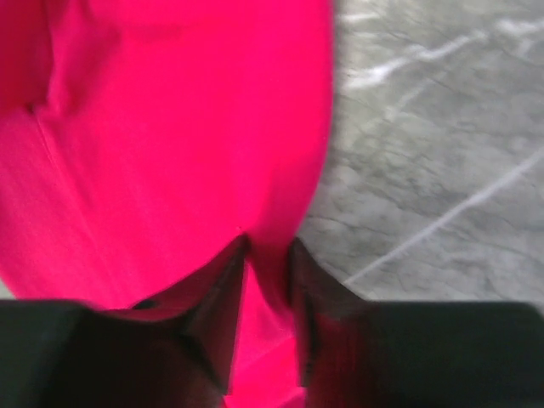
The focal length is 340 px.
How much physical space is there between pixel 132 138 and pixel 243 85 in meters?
0.055

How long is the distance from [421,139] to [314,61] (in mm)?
46

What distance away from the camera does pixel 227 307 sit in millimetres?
102

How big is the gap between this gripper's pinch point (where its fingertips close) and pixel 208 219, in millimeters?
28

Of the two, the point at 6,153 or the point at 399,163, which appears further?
the point at 6,153

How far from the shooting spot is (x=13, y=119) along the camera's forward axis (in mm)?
146

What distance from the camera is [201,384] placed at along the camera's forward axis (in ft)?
0.240

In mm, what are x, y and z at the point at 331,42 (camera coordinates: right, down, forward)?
(17, -52, 108)

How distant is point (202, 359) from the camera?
0.236 ft

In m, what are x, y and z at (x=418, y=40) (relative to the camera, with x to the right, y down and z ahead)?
(0.043, -0.050, 0.102)

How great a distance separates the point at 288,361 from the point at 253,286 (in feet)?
0.164

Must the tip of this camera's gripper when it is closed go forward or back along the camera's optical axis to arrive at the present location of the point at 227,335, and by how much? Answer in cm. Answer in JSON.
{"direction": "back", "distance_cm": 4.7}

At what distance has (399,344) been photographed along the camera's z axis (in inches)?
1.21

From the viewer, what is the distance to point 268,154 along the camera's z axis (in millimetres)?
126

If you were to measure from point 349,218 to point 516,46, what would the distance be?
0.257 feet

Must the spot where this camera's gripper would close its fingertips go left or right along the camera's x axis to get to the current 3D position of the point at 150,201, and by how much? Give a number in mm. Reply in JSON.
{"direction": "left", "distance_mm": 54}

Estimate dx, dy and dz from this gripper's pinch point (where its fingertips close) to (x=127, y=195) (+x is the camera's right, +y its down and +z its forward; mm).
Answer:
(-65, -21, 5)

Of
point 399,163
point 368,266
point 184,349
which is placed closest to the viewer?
point 184,349

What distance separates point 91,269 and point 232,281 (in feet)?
0.381

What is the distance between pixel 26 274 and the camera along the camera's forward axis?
0.194 meters

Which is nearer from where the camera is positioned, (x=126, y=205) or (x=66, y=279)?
(x=126, y=205)

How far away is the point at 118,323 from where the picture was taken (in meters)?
0.042

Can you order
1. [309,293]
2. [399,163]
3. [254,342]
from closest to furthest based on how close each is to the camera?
[309,293] < [399,163] < [254,342]

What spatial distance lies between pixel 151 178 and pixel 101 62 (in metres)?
0.049

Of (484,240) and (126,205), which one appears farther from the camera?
(126,205)

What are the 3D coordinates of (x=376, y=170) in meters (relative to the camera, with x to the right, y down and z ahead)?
(0.037, -0.012, 0.126)

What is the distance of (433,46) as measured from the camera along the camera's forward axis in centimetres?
10.2
